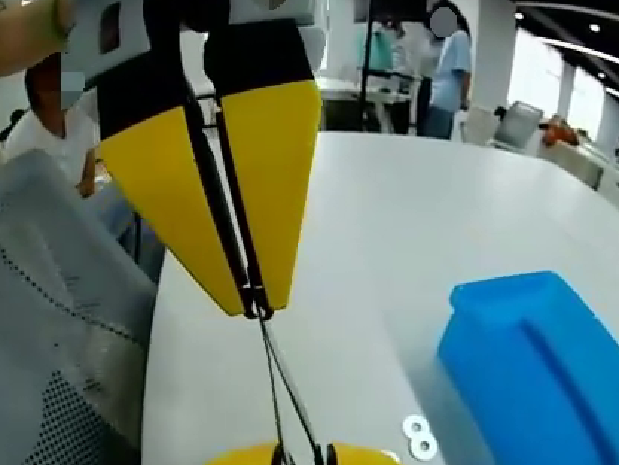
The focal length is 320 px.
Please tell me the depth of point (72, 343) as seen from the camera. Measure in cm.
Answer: 15.9 cm
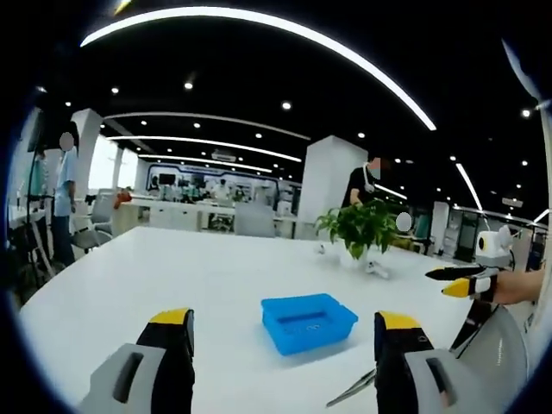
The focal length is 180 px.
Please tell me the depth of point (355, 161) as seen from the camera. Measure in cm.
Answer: 326.3 cm
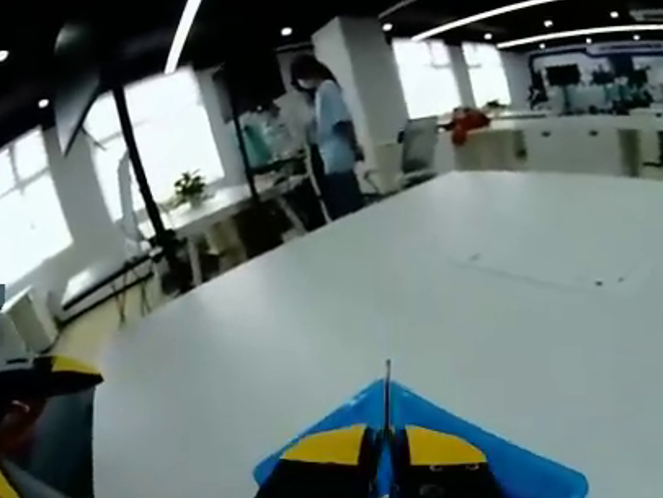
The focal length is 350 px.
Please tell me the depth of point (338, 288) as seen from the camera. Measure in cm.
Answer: 53.2 cm
